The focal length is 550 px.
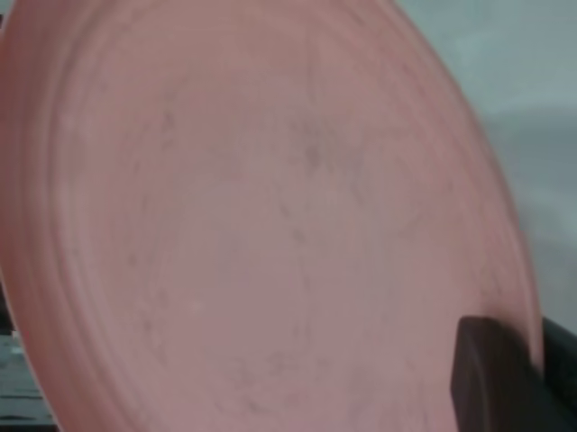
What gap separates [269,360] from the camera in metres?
0.186

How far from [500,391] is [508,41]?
214 millimetres

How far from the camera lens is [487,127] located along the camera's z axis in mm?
261

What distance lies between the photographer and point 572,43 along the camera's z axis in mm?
236

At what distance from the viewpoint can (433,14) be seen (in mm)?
301

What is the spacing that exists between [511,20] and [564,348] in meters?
0.202

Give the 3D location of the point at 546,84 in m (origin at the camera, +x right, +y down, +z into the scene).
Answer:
(0.115, -0.060, 0.242)

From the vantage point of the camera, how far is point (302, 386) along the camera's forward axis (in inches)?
7.03

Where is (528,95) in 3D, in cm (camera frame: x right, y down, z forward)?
(10.9, -5.6, 24.7)

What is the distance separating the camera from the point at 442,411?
0.146 metres

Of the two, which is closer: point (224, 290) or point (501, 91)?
point (224, 290)

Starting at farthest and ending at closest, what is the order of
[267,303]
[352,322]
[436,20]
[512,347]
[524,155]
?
[436,20]
[524,155]
[267,303]
[352,322]
[512,347]

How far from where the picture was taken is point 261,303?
0.608 feet

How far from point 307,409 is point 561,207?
0.438 ft

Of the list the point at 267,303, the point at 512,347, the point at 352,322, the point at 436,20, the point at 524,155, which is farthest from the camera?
the point at 436,20

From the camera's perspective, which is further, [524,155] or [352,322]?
[524,155]

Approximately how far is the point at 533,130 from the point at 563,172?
0.99 inches

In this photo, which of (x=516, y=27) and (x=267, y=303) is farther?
(x=516, y=27)

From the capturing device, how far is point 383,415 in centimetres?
15.9

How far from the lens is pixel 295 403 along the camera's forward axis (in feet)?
0.595

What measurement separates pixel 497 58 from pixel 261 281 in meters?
0.167

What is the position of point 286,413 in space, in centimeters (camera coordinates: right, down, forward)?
(0.1, 6.5, 18.4)

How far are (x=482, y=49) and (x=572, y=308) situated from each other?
13.2cm
